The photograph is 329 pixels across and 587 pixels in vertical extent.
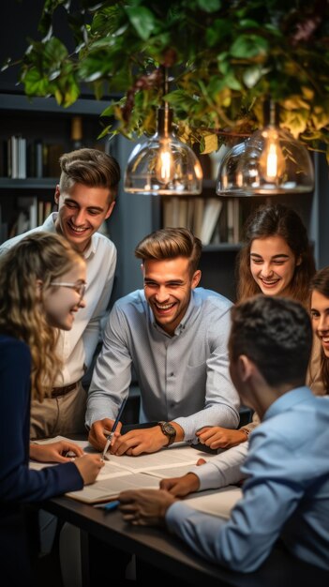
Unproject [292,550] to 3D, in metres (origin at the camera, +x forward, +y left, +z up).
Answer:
(1.71, -0.27, -0.54)

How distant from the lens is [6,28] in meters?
4.49

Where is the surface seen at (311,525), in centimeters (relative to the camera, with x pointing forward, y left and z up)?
(167, -30, -48)

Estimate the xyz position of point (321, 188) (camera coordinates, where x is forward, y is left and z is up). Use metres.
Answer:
(5.03, -0.98, 0.66)

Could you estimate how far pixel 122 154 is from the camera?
4.66 metres

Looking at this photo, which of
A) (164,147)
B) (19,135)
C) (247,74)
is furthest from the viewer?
(19,135)

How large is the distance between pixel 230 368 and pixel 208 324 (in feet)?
4.01

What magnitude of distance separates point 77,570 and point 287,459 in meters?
1.34

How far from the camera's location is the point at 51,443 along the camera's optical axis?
2.57 m

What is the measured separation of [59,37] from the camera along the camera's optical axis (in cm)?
462

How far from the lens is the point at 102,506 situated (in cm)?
199

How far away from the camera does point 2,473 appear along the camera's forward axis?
189cm

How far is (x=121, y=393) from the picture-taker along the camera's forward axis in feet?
9.54

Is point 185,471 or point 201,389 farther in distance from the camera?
point 201,389

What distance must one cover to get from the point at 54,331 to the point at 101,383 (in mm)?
717

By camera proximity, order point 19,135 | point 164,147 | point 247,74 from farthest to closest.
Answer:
point 19,135
point 164,147
point 247,74

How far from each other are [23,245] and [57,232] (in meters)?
0.97

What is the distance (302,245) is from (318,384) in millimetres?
705

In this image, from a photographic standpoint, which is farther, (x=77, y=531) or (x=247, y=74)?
(x=77, y=531)

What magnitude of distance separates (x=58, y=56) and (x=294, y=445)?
1071 millimetres

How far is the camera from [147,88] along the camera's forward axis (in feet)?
6.59

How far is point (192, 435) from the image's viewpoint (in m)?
2.59

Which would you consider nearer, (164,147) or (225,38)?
(225,38)
